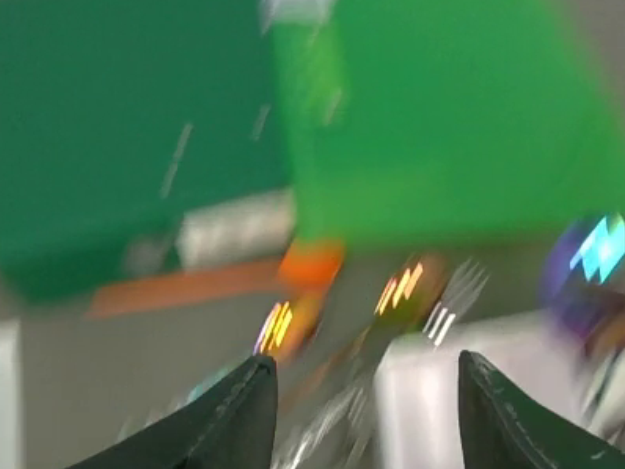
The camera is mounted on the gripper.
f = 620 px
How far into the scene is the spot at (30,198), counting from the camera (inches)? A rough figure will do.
Around 15 in.

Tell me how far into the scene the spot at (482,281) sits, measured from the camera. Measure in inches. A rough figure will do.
18 in or so.

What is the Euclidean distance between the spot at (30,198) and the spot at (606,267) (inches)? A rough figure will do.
roughly 13 in

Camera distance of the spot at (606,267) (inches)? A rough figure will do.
Its depth is about 12 in.

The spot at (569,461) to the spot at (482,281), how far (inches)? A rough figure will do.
That's roughly 15 in.

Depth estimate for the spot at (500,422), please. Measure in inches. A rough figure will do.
4 in.

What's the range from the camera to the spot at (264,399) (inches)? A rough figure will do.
Estimated at 5 in.

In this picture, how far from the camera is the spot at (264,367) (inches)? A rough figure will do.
The depth is 5 in.

